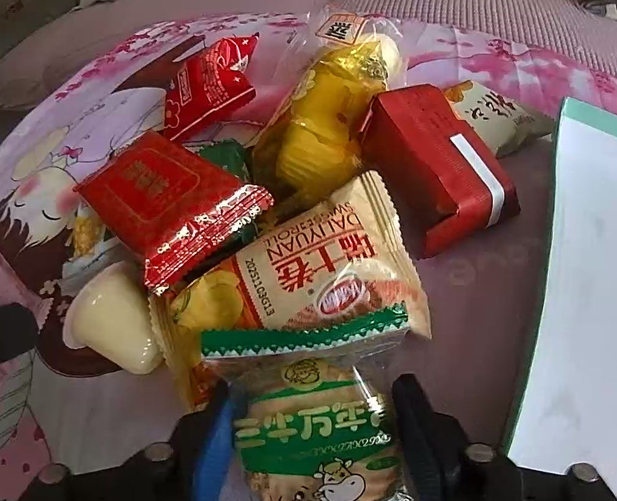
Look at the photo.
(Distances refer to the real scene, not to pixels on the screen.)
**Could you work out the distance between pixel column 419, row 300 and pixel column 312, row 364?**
About 4.8 cm, straight-line.

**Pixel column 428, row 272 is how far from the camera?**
15.0 cm or so.

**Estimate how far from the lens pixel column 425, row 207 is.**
Maybe 14.1 cm.

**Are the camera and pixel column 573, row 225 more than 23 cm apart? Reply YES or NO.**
NO

